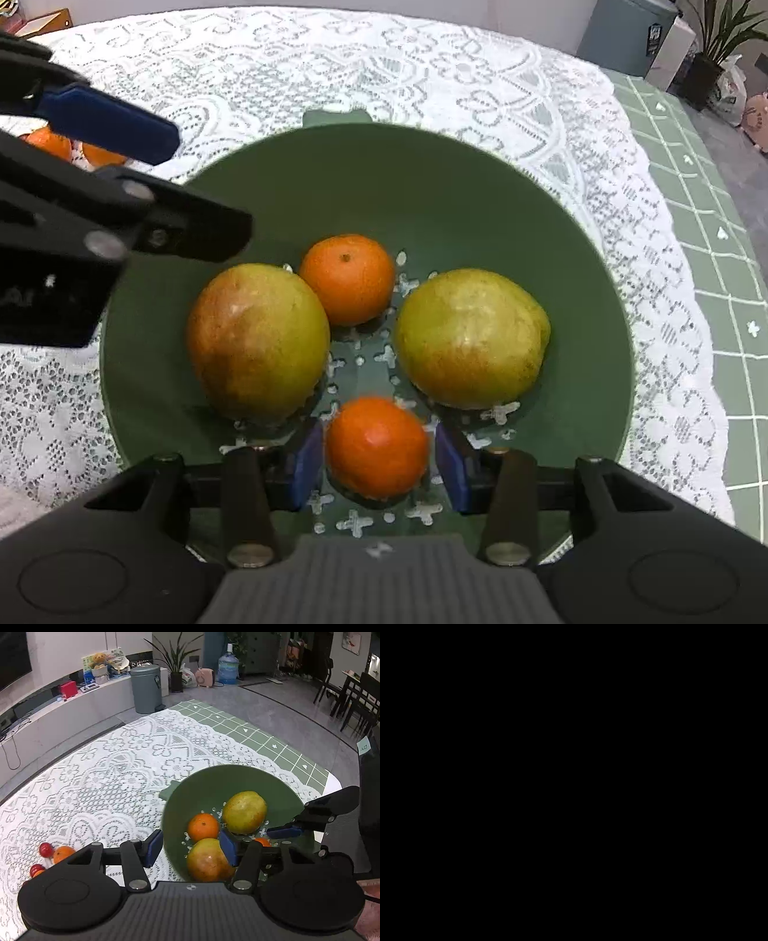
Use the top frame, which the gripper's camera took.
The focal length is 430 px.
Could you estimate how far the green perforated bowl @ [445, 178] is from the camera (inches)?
approx. 8.0 in
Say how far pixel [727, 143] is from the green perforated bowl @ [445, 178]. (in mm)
approx. 1778 mm
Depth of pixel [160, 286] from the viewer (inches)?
approx. 6.5 in
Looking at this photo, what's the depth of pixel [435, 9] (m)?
approx. 1.238 m
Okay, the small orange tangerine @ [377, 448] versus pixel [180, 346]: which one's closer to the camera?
the small orange tangerine @ [377, 448]
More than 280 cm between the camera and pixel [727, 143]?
no
